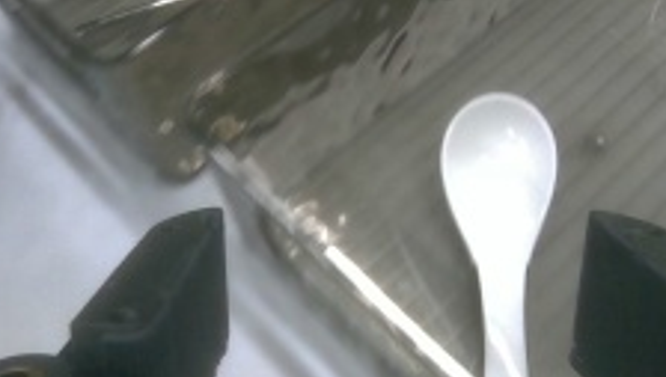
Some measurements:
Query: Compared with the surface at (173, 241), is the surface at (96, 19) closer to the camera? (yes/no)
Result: no
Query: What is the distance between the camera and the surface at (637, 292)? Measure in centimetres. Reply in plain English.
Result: About 8.2 cm.
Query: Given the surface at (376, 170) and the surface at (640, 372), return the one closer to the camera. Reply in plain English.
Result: The surface at (640, 372), I think.
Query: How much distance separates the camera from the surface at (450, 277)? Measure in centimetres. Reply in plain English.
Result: It's roughly 23.6 cm from the lens.
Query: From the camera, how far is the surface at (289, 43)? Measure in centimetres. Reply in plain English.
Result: About 21.1 cm.
